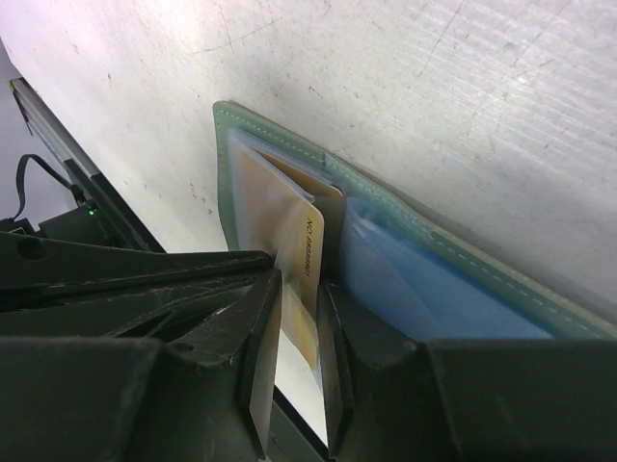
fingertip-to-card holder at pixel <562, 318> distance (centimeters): 8.9
